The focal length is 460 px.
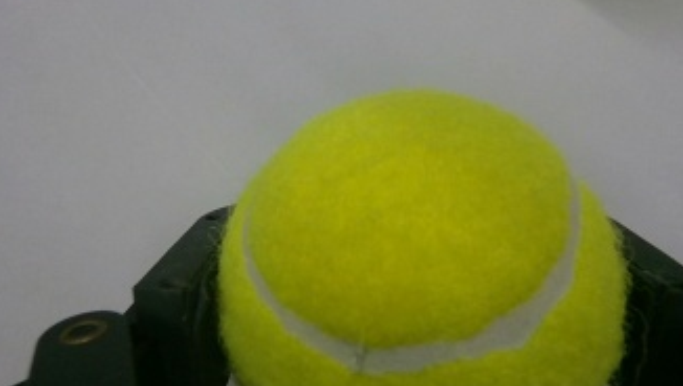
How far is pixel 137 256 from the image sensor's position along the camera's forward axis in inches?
5.03

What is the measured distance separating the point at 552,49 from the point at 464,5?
0.107 ft

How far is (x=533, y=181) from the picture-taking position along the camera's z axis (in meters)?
0.070

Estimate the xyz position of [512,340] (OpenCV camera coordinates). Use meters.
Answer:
(0.023, 0.020, 0.059)

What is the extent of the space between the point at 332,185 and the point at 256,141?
2.90 inches

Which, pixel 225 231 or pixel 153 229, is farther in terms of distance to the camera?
pixel 153 229

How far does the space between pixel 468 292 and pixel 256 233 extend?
0.033m

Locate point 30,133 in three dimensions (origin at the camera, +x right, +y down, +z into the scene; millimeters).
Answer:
(-96, -18, 145)

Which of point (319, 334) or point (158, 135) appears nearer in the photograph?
point (319, 334)

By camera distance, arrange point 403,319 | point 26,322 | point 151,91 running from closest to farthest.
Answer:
point 403,319
point 26,322
point 151,91

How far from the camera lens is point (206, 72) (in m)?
0.149

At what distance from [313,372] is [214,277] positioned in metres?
0.025

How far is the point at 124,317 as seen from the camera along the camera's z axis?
0.067m

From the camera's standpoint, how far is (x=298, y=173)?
0.244ft

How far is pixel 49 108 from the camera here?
148mm

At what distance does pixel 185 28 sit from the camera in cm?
15.6

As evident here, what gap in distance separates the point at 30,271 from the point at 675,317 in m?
0.150

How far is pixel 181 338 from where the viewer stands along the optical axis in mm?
67

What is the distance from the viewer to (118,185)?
13.6 cm

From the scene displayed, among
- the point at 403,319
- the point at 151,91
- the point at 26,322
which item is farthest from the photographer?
the point at 151,91

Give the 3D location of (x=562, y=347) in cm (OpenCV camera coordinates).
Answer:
(3.0, 2.1, 6.0)

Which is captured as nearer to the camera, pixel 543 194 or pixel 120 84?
pixel 543 194

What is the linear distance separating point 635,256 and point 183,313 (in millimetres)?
74
